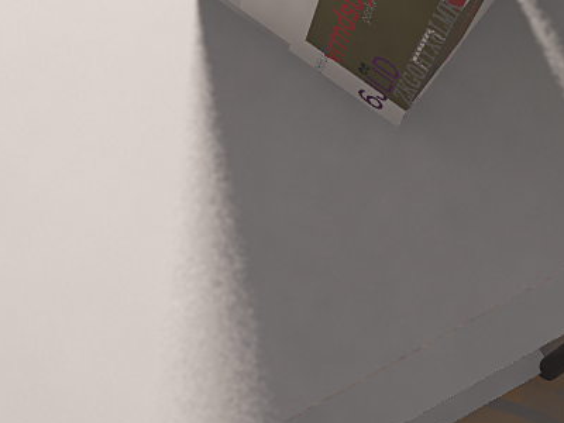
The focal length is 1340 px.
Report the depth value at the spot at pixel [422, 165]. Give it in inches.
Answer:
14.5 in.
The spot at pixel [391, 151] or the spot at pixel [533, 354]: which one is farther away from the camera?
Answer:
The spot at pixel [533, 354].
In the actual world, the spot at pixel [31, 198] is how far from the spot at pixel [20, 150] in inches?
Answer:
0.5 in.
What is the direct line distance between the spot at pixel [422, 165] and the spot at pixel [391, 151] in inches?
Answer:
0.4 in.
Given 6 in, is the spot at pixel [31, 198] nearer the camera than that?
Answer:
Nope.
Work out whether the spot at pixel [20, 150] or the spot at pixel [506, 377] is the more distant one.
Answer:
The spot at pixel [506, 377].
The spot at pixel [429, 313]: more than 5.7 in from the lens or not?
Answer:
Yep.
